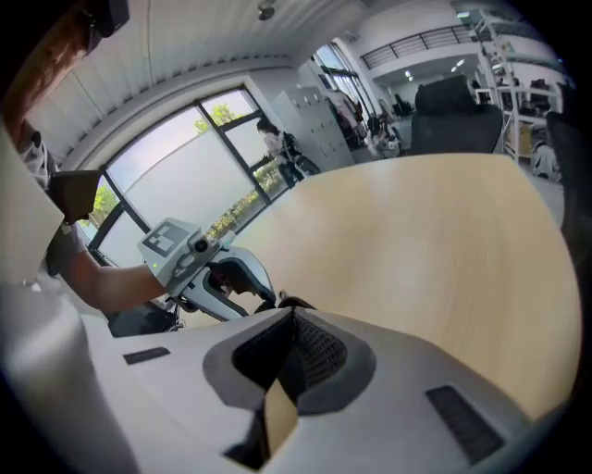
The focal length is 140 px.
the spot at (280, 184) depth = 8 ft
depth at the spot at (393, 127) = 5 ft
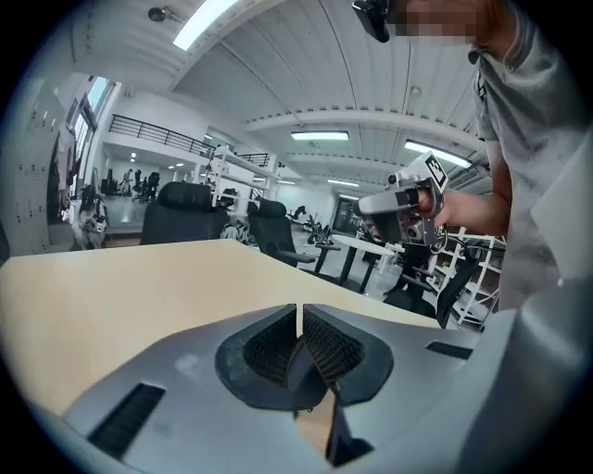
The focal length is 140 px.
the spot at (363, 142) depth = 8 ft
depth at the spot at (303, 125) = 7 ft
